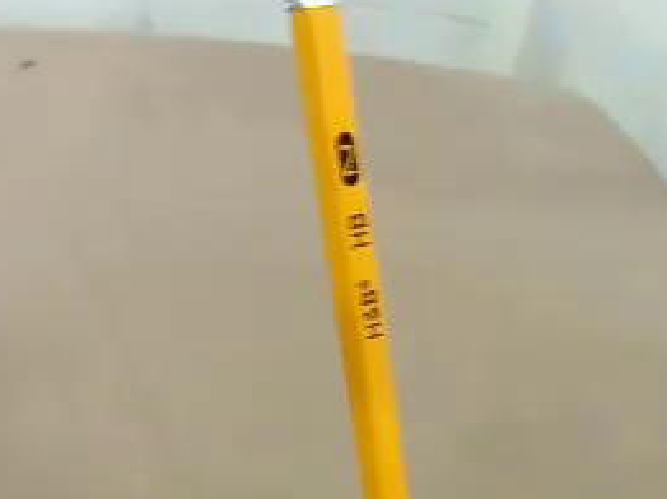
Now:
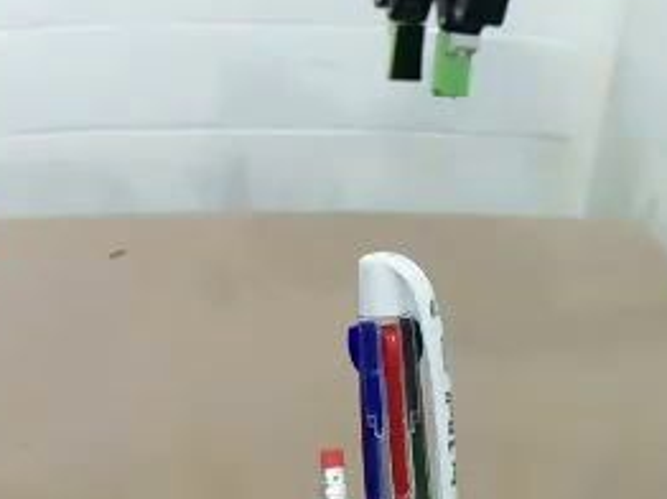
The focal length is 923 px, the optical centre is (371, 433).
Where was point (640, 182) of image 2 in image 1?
[560, 77]
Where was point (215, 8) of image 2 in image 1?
out of view
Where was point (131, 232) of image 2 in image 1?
[44, 49]
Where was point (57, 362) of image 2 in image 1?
out of view
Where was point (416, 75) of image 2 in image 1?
out of view
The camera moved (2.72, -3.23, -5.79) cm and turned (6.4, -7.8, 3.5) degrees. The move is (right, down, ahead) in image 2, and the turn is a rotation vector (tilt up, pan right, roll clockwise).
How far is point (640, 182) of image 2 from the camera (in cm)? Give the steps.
Same point in image 1: (560, 77)
Lens distortion: too large to triangulate
Depth: about 180.3 cm
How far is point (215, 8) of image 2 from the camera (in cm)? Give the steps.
Same point in image 1: out of view, so can't triangulate
Depth: about 147.2 cm
